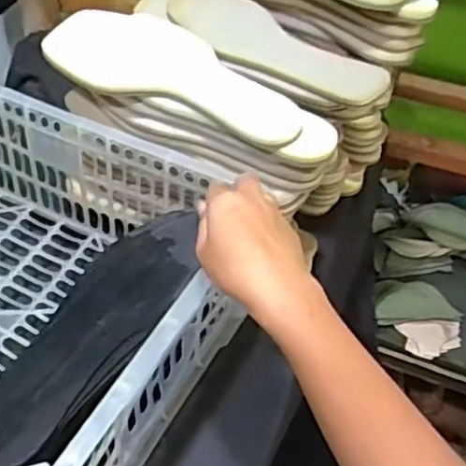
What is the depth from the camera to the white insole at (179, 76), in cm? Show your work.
Opposite edges: (42, 40), (302, 127)
Physical size parallel to the image plane ≈ 23.8 cm
Size in pixels = √((302 − 42)² + (127 − 40)²) = 274 px
Focal length ≈ 660 px
Distance from the camera = focal length × physical size / size in pixels = 660 × 23.8 / 274 = 57.3 cm
